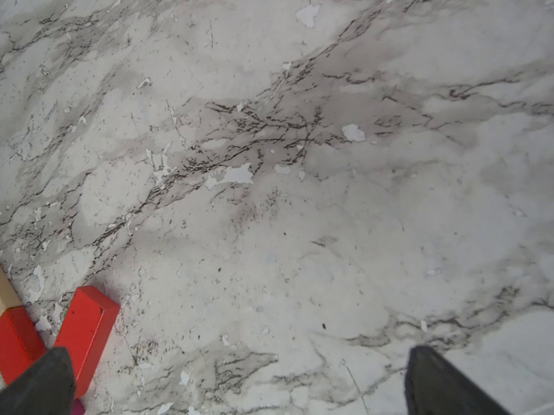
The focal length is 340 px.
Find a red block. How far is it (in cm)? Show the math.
Location: (90, 317)
Edge pixels: (59, 332), (103, 349)
Size in the image = sqrt((103 - 59)^2 + (349 - 332)^2) = 47 px
Physical size: about 3.2 cm
Distance from the camera = focal length * physical size / size in the image = 340 * 3.2 / 47 = 23.1 cm
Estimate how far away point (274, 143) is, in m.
0.22
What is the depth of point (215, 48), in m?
0.24
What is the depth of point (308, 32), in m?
0.22
